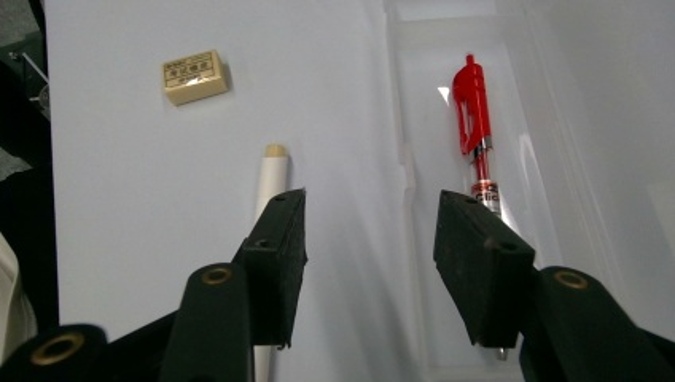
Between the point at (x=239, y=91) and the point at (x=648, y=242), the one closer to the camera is the point at (x=648, y=242).
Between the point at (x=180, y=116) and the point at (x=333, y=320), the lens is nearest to the point at (x=333, y=320).
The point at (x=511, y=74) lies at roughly one hundred eighty-nine millimetres from the camera.
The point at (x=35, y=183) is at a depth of three hundred fifteen millimetres.
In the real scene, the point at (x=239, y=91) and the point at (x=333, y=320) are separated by one hundred thirty-six millimetres, point to point.
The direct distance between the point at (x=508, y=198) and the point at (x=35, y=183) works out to three hundred eighty-eight millimetres.
